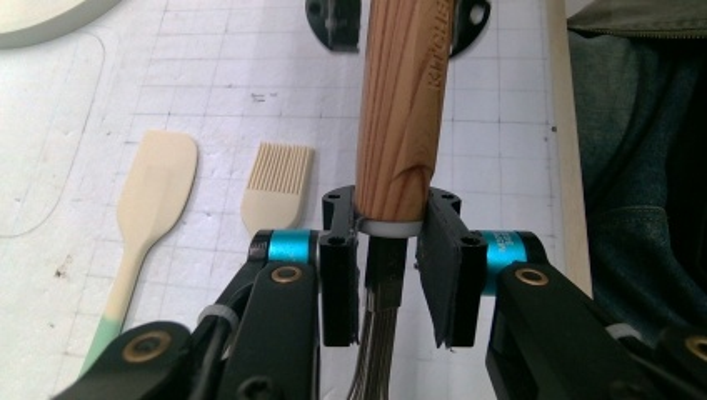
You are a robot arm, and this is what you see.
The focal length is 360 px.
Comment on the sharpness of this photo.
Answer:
The photo is slightly soft and grainy, but the main objects are still clear.
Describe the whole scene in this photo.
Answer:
A black gripper with blue bands holds a utensil with a wooden handle and thin metal wires over a white surface marked with grid lines. A cream spatula and a cream brush lie on the surface to the left. At the right edge, beyond a wooden border, dark blue denim and part of an olive-brown garment are visible.
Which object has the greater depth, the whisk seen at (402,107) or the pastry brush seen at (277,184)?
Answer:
the pastry brush
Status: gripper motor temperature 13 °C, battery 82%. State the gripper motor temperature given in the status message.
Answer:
13 °C
